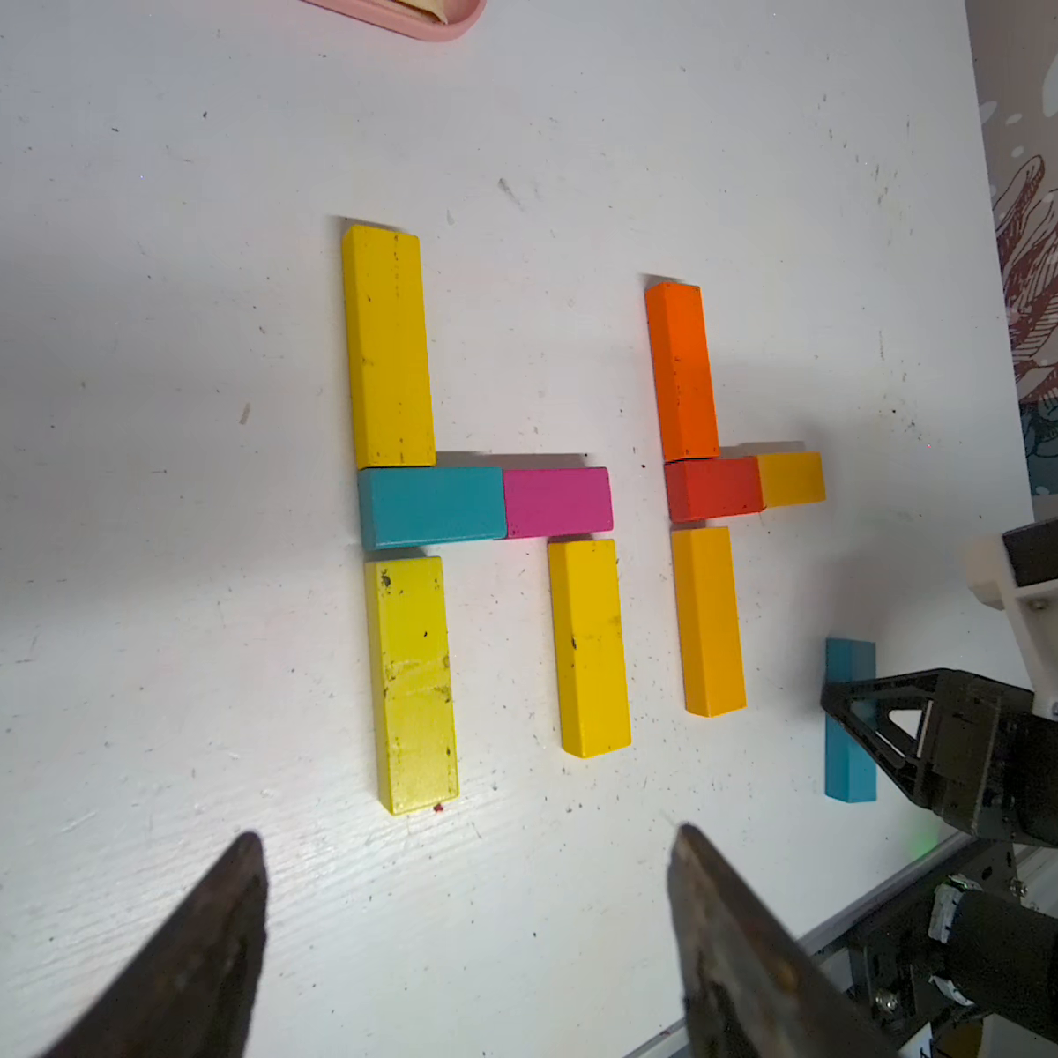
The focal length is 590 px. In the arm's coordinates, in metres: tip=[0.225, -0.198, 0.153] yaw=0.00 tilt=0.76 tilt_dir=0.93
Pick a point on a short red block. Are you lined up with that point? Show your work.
Short red block: at (715, 491)
Going straight down, the gripper lands at: (275, 712)
Error right in the image ≈ 0.220 m
Error up in the image ≈ 0.089 m
Image right, in the arm's axes = (cos(yaw), sin(yaw)) = (cos(0.00), sin(0.00)) = (1.000, 0.000)
Image up, in the arm's axes = (-sin(yaw), cos(yaw)) = (0.000, 1.000)
Move = error right * image right + error up * image up = 0.220 * (1.000, 0.000) + 0.089 * (0.000, 1.000) = (0.220, 0.089) m
Target = tip + move = (0.225, -0.198) + (0.220, 0.089) = (0.445, -0.109) m
Distance to move = sqrt(0.220^2 + 0.089^2) = 0.237 m
Lined up (within 0.02 m)? 0.237 >= 0.02, so no
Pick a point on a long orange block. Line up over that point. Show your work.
Long orange block: at (681, 372)
Going straight down, the gripper lands at: (275, 712)
Error right in the image ≈ 0.199 m
Error up in the image ≈ 0.147 m
Image right, in the arm's axes = (cos(yaw), sin(yaw)) = (cos(0.00), sin(0.00)) = (1.000, 0.000)
Image up, in the arm's axes = (-sin(yaw), cos(yaw)) = (0.000, 1.000)
Move = error right * image right + error up * image up = 0.199 * (1.000, 0.000) + 0.147 * (0.000, 1.000) = (0.199, 0.147) m
Target = tip + move = (0.225, -0.198) + (0.199, 0.147) = (0.424, -0.051) m
Distance to move = sqrt(0.199^2 + 0.147^2) = 0.247 m
Lined up already (within 0.02 m)? 0.247 >= 0.02, so no
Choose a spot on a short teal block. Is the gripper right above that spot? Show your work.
Short teal block: at (431, 508)
Going straight down, the gripper lands at: (275, 712)
Error right in the image ≈ 0.054 m
Error up in the image ≈ 0.070 m
Image right, in the arm's axes = (cos(yaw), sin(yaw)) = (cos(0.00), sin(0.00)) = (1.000, 0.000)
Image up, in the arm's axes = (-sin(yaw), cos(yaw)) = (0.000, 1.000)
Move = error right * image right + error up * image up = 0.054 * (1.000, 0.000) + 0.070 * (0.000, 1.000) = (0.054, 0.070) m
Target = tip + move = (0.225, -0.198) + (0.054, 0.070) = (0.279, -0.128) m
Distance to move = sqrt(0.054^2 + 0.070^2) = 0.088 m
Lined up (within 0.02 m)? 0.088 >= 0.02, so no
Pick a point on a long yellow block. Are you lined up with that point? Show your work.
Long yellow block: at (389, 346)
Going straight down, the gripper lands at: (275, 712)
Error right in the image ≈ 0.035 m
Error up in the image ≈ 0.129 m
Image right, in the arm's axes = (cos(yaw), sin(yaw)) = (cos(0.00), sin(0.00)) = (1.000, 0.000)
Image up, in the arm's axes = (-sin(yaw), cos(yaw)) = (0.000, 1.000)
Move = error right * image right + error up * image up = 0.035 * (1.000, 0.000) + 0.129 * (0.000, 1.000) = (0.035, 0.129) m
Target = tip + move = (0.225, -0.198) + (0.035, 0.129) = (0.260, -0.069) m
Distance to move = sqrt(0.035^2 + 0.129^2) = 0.134 m
Lined up (within 0.02 m)? 0.134 >= 0.02, so no
